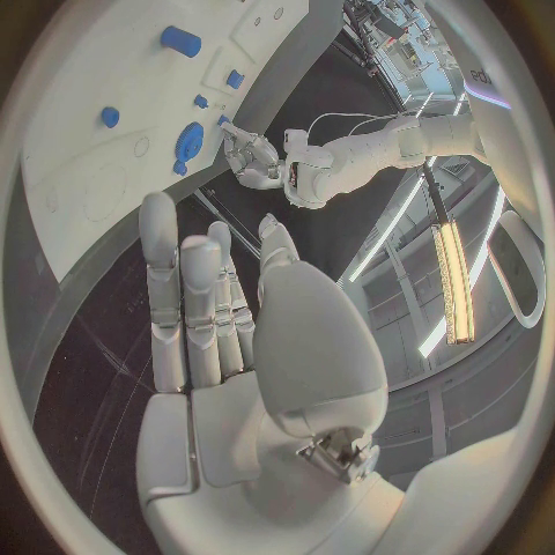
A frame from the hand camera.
which nearer the spot at <319, 228> or the spot at <243, 112> ... the spot at <243, 112>
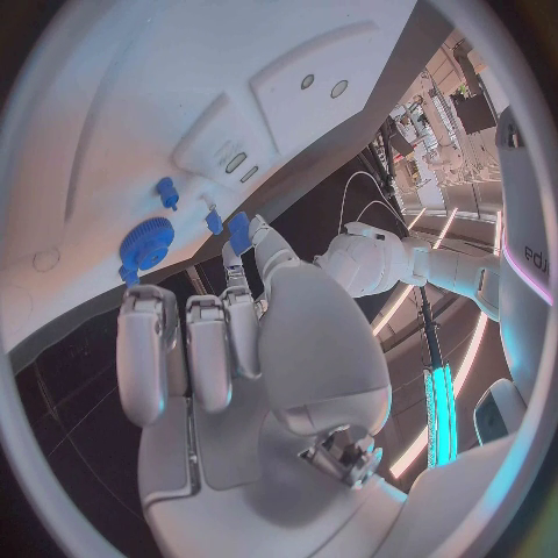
which nearer the spot at <192, 244> or the small blue peg at pixel <167, 192> ... the small blue peg at pixel <167, 192>
